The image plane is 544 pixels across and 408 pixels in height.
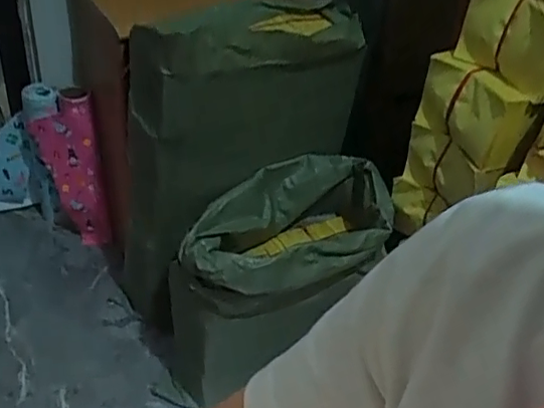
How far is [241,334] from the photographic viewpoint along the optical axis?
4.308 ft

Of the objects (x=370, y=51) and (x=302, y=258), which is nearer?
(x=302, y=258)

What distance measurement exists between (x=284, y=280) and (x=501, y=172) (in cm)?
50.4

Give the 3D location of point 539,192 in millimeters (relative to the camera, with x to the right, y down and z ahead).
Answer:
(107, -5, 235)

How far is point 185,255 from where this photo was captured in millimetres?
1246

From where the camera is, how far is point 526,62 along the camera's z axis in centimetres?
111.4

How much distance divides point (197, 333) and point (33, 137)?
76.5 cm

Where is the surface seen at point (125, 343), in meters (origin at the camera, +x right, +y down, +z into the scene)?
(-0.423, 0.401, 1.697)

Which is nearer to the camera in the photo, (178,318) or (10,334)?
(178,318)

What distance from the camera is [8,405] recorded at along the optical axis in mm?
1511

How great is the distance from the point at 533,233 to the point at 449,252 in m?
0.03

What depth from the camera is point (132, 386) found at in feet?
5.25

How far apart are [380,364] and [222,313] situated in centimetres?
108.3

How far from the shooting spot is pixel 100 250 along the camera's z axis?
77.79 inches

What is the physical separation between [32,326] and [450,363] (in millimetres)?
1682

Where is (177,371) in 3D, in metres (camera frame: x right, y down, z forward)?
(-0.255, 0.451, 1.585)

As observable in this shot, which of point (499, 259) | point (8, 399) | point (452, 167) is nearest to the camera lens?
point (499, 259)

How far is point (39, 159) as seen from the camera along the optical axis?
1789mm

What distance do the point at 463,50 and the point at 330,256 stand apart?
21.07 inches

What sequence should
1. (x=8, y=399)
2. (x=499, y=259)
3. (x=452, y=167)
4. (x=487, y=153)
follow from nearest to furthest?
1. (x=499, y=259)
2. (x=487, y=153)
3. (x=452, y=167)
4. (x=8, y=399)

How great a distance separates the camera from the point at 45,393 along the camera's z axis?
1554mm

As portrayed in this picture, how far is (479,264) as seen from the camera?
218mm

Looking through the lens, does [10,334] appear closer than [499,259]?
No
